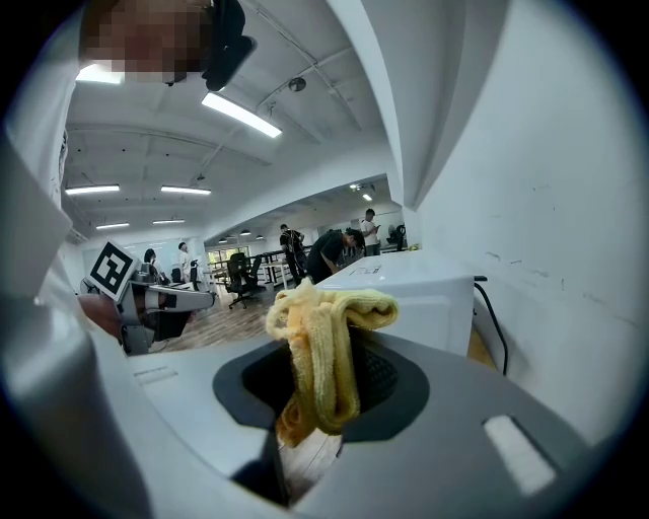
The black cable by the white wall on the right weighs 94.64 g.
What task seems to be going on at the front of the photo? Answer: A gripper seems to be handling a yellow cloth.
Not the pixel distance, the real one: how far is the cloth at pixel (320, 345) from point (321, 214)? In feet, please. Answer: 16.0 ft
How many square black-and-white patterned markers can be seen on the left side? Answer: There is one patterned marker.
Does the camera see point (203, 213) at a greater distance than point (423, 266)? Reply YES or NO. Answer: YES
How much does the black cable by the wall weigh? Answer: 94.64 g
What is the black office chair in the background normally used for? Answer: Sitting on
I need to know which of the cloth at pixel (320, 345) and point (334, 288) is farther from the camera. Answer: point (334, 288)
